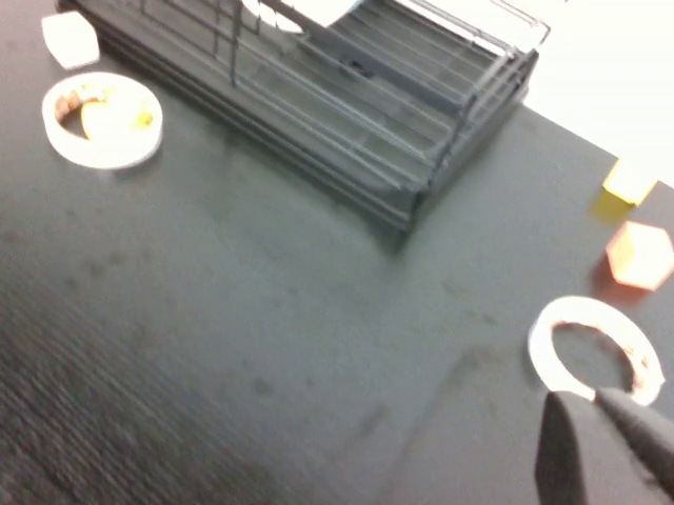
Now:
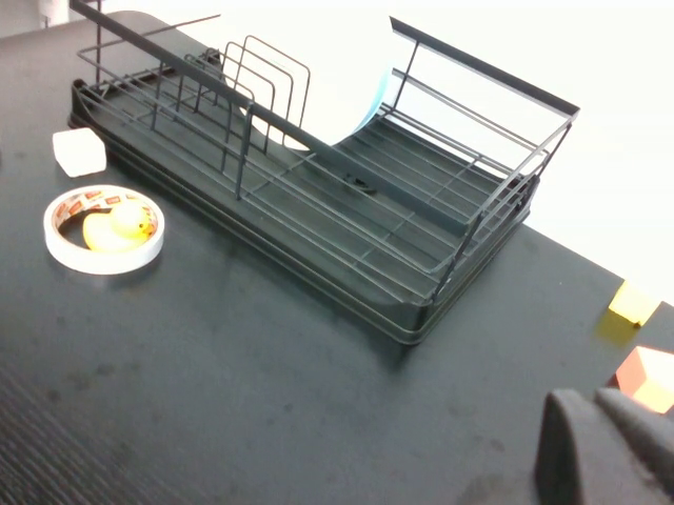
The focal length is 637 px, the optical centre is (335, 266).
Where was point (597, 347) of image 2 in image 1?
[589, 225]
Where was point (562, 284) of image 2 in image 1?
[558, 164]
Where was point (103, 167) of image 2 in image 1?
[97, 56]
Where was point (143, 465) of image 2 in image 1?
[161, 344]
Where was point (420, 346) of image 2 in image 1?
[418, 230]
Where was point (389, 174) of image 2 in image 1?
[386, 54]
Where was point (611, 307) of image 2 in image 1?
[605, 187]
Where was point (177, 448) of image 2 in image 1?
[191, 329]
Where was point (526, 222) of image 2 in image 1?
[525, 102]
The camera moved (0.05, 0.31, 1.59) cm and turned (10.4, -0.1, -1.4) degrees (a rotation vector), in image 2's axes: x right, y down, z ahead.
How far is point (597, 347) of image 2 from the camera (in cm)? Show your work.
Same point in image 1: (589, 225)
Lens distortion: small
Without the rotation = (589, 225) rotated by (-10.4, 0.1, 1.4) degrees = (591, 347)
Parallax in x = 591 − 597 = -6 px, too small to triangulate
Estimated depth ≈ 60.0 cm
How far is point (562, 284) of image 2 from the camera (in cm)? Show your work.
Same point in image 1: (558, 164)
Lens distortion: small
Without the rotation = (558, 164) rotated by (-10.4, 0.1, 1.4) degrees = (558, 286)
Parallax in x = 558 − 562 = -4 px, too small to triangulate
Estimated depth ≈ 65.9 cm
